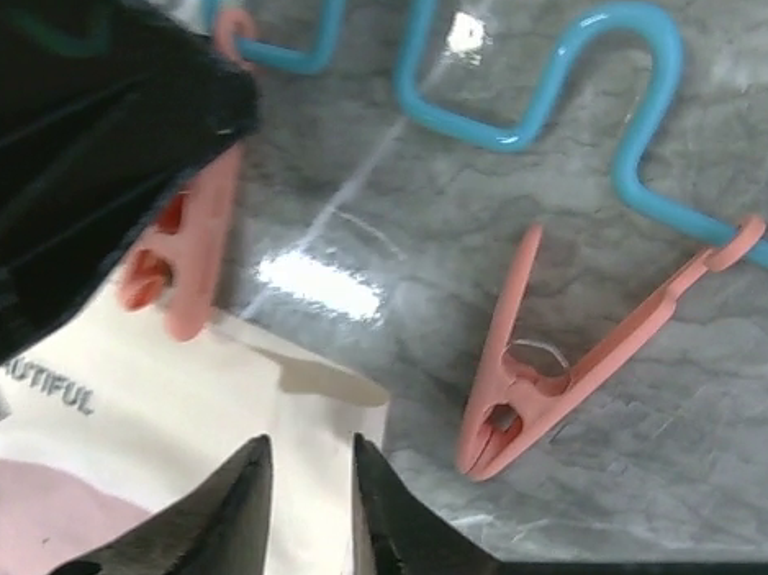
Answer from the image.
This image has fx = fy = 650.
Q: After an up-down flip of the picture, where would the hook located at (644, 18) sit relative to the orange-pink clip located at (518, 403): right or left?
A: Right.
Q: In image coordinates where x increases rightward, what sign, negative or positive, does the horizontal displacement from the hook located at (644, 18) to the orange-pink clip located at (518, 403) have?
A: Negative.
